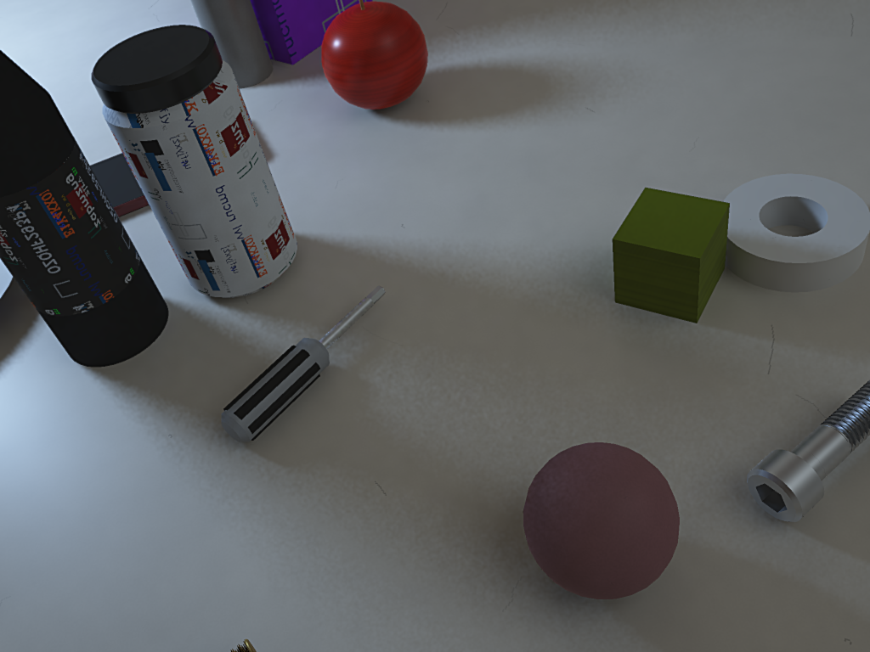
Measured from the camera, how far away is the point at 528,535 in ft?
1.020

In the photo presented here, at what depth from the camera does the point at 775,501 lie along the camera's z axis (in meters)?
0.334

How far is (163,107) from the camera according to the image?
0.401m

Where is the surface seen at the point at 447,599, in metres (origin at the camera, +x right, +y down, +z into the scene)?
(0.005, 0.108, 0.336)

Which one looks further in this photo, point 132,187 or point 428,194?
point 132,187

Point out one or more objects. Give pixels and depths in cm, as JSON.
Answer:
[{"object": "ball", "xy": [601, 520], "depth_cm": 28.9}, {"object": "jar", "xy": [196, 158], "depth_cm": 41.9}]

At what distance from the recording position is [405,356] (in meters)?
0.433

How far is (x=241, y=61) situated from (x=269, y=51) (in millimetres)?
42

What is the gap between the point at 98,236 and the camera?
42.6cm

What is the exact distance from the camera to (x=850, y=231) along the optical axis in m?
0.412

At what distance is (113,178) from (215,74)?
21.5 cm

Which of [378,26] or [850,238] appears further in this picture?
[378,26]

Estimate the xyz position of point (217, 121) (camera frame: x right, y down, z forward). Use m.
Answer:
(-0.106, -0.100, 0.416)

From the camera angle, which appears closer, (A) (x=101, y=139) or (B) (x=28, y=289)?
(B) (x=28, y=289)

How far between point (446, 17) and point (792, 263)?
39.6 cm

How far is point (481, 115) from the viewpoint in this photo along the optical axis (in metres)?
0.579

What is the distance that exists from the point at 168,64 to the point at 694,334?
280 millimetres

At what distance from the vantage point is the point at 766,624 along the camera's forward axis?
307 mm
